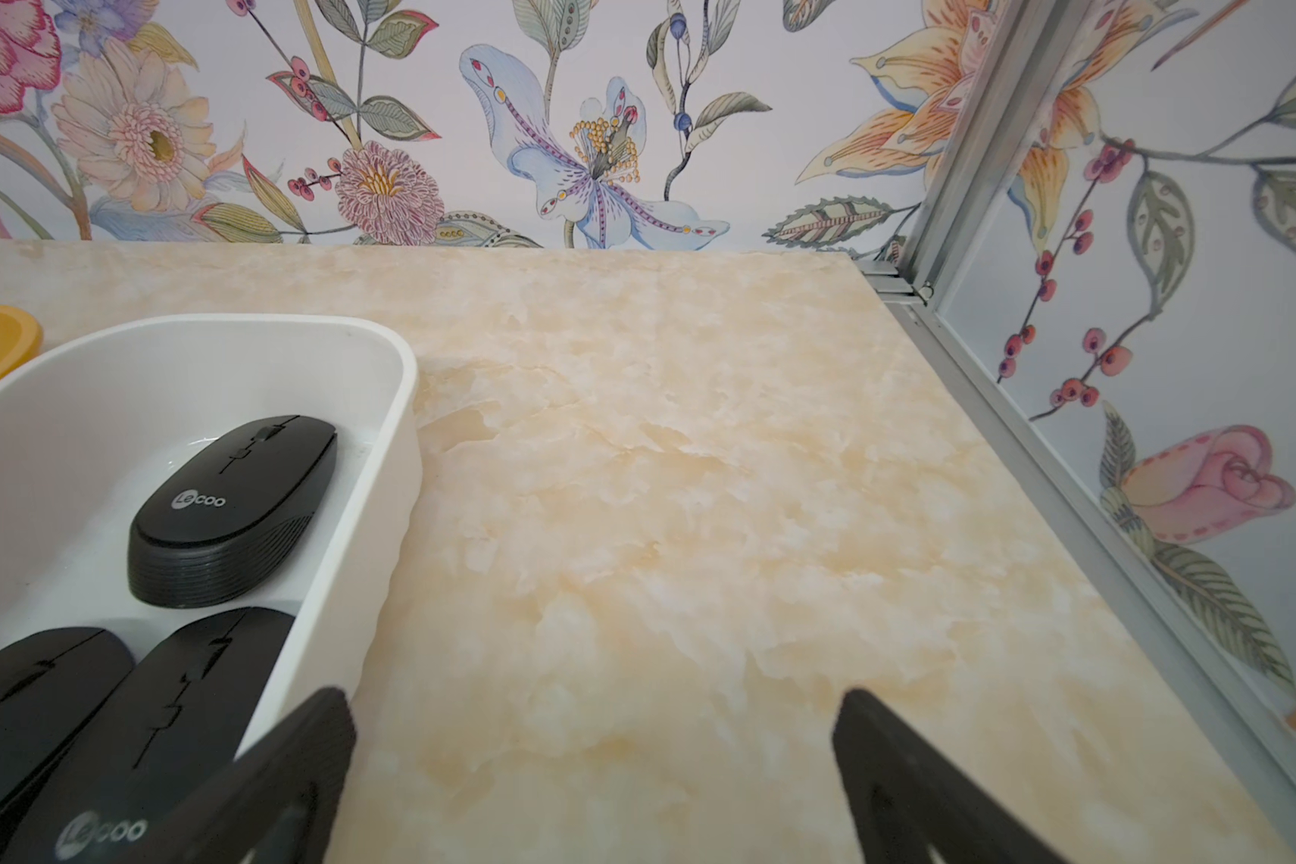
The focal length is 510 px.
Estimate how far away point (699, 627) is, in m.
0.20
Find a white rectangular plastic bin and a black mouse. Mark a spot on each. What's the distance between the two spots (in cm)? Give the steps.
White rectangular plastic bin: pixel (16, 494), depth ≈ 20.6 cm
Black mouse: pixel (218, 525), depth ≈ 19.6 cm
Gap in the image plane ≈ 9.0 cm
Depth gap = 20.6 − 19.6 = 1.0 cm
Distance = √(gap in the image plane² + depth gap²) = √(9.0² + 1.0²) = 9.1 cm
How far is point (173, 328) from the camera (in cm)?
23.5
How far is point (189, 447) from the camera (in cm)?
25.8
